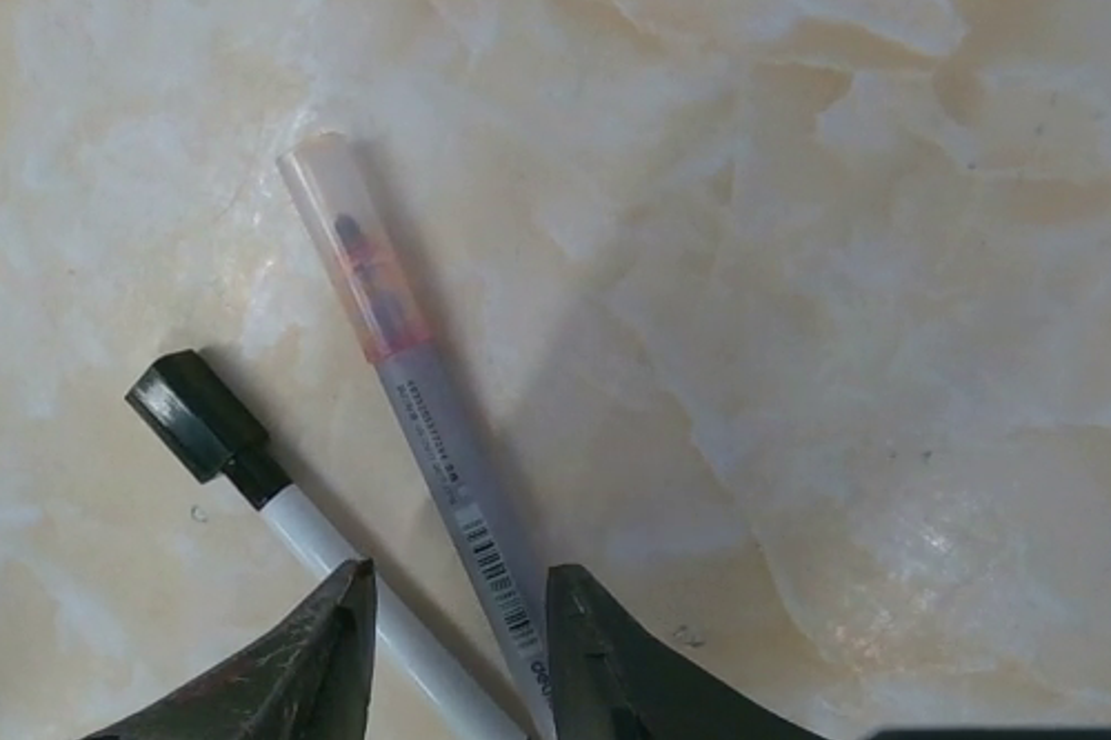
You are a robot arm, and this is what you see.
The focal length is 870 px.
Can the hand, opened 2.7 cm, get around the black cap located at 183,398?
Yes

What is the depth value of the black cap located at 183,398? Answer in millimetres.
160 mm

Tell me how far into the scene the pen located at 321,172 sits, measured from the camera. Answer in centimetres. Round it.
15 cm

